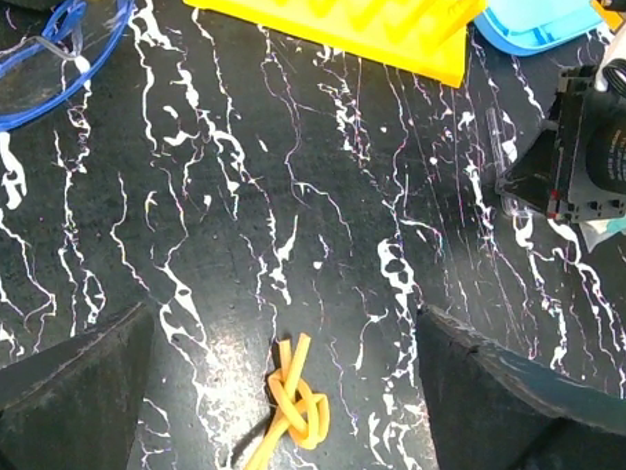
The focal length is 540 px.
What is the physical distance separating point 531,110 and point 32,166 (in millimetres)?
412

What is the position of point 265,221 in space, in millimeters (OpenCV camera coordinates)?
(-34, -10, 381)

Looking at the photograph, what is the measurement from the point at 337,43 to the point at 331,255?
0.17 metres

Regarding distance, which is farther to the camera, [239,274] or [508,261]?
[508,261]

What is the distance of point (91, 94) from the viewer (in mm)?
357

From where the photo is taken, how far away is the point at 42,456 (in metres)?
0.08

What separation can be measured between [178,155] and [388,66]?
192 millimetres

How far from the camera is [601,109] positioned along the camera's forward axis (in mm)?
337

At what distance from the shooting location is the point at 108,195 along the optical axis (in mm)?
347

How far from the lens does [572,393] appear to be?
0.09m

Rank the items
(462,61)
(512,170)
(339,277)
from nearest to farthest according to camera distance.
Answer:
(339,277) < (512,170) < (462,61)

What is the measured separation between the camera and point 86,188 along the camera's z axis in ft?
1.13

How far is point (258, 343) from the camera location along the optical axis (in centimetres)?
36.2

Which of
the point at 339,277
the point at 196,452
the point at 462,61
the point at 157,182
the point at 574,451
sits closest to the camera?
the point at 574,451

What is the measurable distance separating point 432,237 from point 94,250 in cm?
25.0

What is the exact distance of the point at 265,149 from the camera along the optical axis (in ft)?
1.29

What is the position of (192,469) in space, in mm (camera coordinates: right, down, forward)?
(-76, 147, 330)

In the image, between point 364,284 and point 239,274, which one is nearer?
point 239,274

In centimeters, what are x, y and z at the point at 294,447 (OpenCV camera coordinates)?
(-1.3, 14.2, 35.6)

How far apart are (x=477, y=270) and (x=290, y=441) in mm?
200

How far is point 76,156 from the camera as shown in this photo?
345mm

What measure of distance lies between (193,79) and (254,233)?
0.12 meters

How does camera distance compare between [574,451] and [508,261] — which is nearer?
[574,451]
